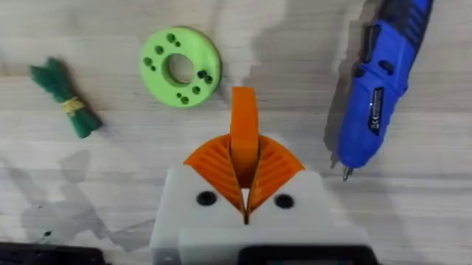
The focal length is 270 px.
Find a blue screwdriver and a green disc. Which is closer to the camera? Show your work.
Blue screwdriver: pixel (394, 37), depth ≈ 24.8 cm
Green disc: pixel (181, 40), depth ≈ 28.6 cm
Comparison: 24.8 < 28.6
Closer: blue screwdriver
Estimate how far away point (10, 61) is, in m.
0.336
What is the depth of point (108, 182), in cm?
39.6
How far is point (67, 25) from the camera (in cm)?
31.0
